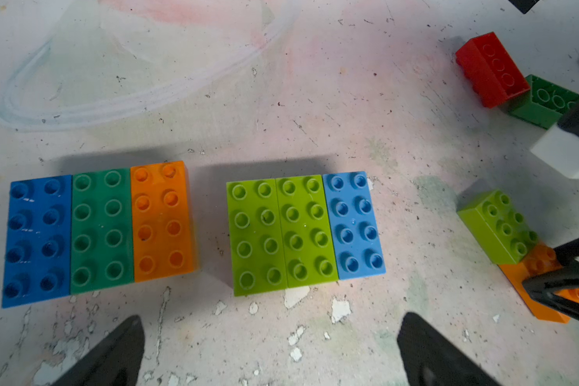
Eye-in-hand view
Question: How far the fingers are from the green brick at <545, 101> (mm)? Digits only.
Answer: 315

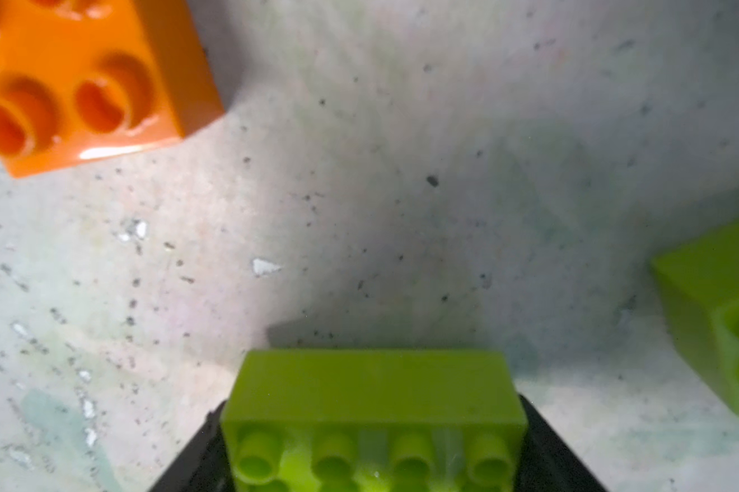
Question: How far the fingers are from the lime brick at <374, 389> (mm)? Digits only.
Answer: 17

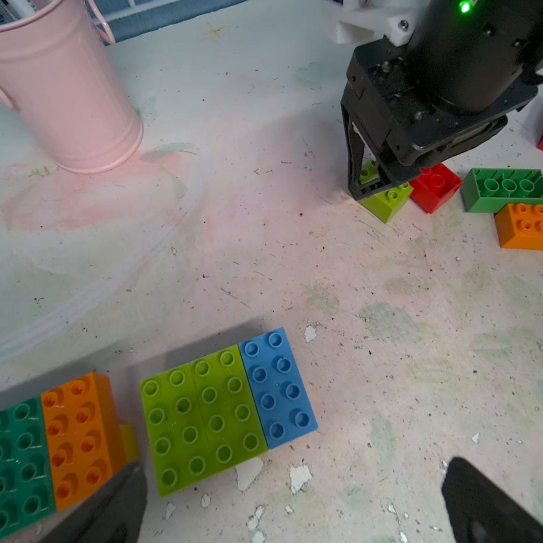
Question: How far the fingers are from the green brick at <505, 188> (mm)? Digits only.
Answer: 286

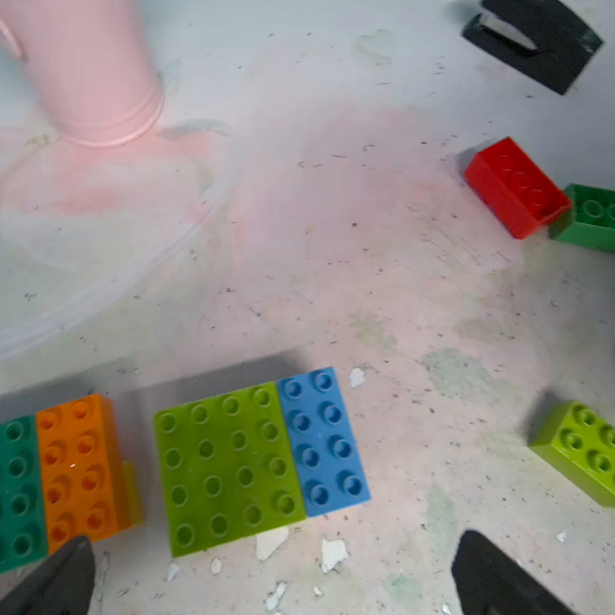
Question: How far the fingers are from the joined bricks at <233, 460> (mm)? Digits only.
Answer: 87

